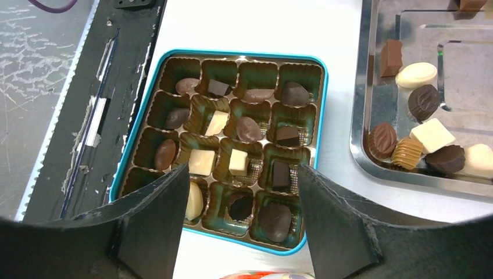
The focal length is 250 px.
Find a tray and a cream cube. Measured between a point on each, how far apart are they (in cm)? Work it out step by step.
Tray: pixel (252, 71), depth ≈ 27.2 cm
Cream cube: pixel (430, 133), depth ≈ 23.6 cm
Offset in the image plane ≈ 18.1 cm
Depth offset = 27.2 − 23.6 = 3.6 cm
Total distance = √(offset in the image plane² + depth offset²) = √(18.1² + 3.6²) = 18.5 cm
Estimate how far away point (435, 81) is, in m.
0.268
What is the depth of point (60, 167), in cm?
32.2
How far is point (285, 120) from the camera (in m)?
0.268
